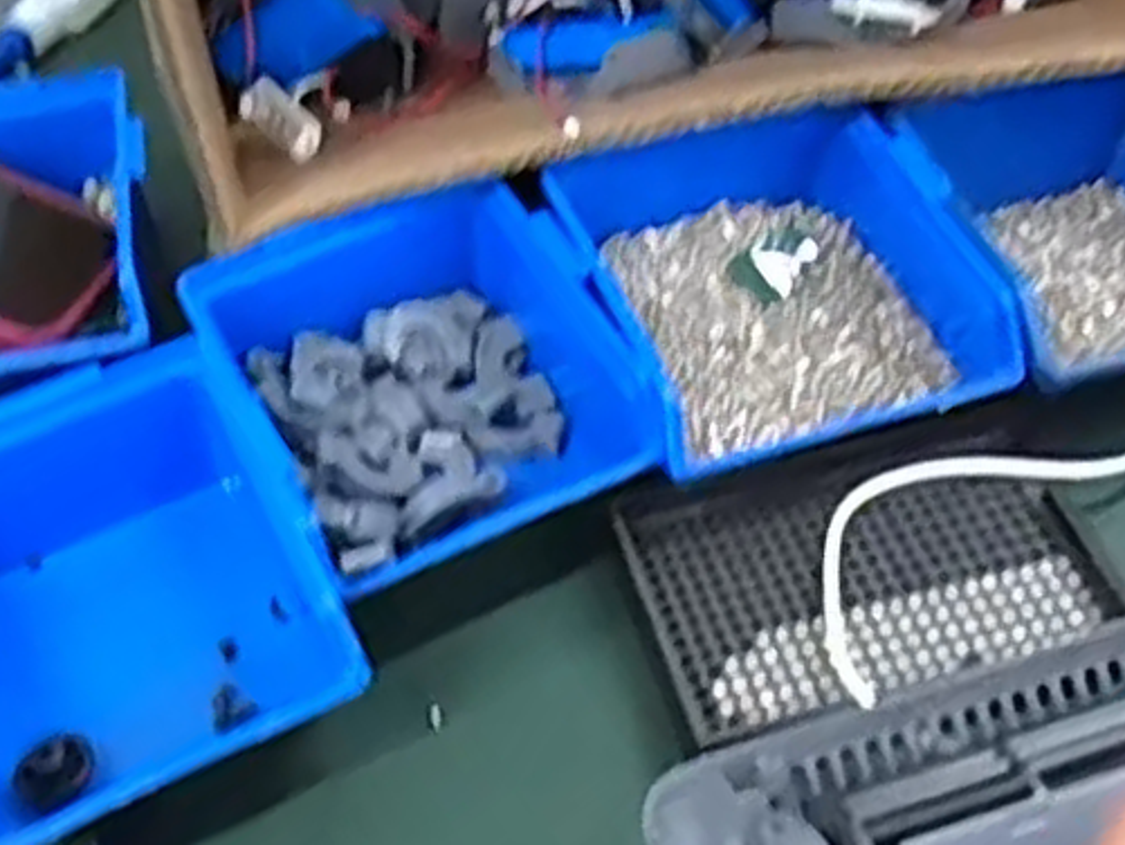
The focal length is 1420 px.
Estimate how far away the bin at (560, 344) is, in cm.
47.0
